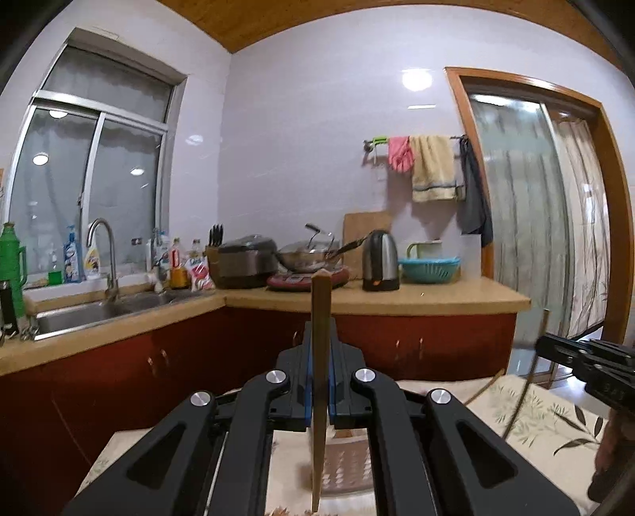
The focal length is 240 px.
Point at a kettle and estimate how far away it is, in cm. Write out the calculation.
Location: (380, 266)
Edge pixels: (362, 260), (397, 260)
Apparent size = 397 - 362 = 35 px
Actual size ≈ 13.5 cm
Distance from the camera = focal length · actual size / apparent size = 240 · 13.5 / 35 = 92.6 cm
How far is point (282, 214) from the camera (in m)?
1.47
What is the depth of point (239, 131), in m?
1.56
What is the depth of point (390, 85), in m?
1.15
